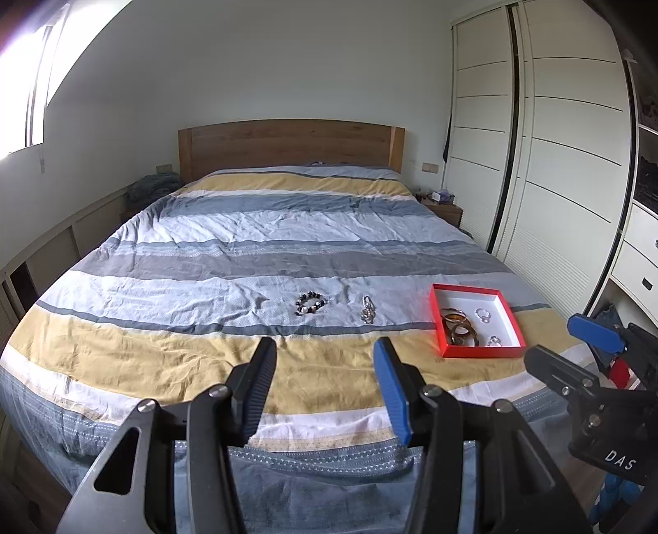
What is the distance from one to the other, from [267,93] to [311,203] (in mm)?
1184

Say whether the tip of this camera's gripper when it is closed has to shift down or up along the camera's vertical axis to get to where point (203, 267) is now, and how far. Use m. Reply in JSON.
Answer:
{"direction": "up", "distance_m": 0.061}

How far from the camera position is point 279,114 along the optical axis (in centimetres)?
168.0

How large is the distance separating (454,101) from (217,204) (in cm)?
217.6

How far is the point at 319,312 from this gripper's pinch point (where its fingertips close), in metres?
0.419

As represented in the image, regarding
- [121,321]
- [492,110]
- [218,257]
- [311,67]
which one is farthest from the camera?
[311,67]

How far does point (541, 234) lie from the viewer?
1.087 metres

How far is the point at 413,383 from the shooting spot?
83 mm

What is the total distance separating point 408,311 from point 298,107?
184.9cm

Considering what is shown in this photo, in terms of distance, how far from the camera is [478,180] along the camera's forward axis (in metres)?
1.624

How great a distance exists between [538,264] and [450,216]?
910mm

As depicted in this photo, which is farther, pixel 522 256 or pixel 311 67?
pixel 311 67

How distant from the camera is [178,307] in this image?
1.679 ft

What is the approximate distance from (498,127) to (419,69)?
0.900m

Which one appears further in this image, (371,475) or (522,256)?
(522,256)

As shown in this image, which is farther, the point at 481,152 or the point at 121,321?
the point at 481,152

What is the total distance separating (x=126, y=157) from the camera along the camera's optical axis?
1.406 m

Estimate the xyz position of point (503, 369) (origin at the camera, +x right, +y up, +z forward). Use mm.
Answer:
(365, -190, 396)

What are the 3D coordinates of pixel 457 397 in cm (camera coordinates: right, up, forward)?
(22.7, -21.0, 35.8)

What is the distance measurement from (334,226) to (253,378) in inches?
38.08

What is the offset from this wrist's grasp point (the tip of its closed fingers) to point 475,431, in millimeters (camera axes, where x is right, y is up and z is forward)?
(47, -14, -73)

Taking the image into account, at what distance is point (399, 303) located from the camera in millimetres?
578

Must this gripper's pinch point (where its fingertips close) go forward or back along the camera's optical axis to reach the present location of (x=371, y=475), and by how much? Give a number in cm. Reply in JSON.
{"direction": "forward", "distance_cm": 12.0}

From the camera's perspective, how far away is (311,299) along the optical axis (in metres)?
0.581

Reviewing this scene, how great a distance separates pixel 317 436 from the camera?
0.298 m

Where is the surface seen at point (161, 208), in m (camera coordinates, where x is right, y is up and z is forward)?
(-0.924, 0.383, 1.174)

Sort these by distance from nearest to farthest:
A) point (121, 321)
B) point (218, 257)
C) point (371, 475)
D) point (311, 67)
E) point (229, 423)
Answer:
point (229, 423) → point (371, 475) → point (121, 321) → point (218, 257) → point (311, 67)
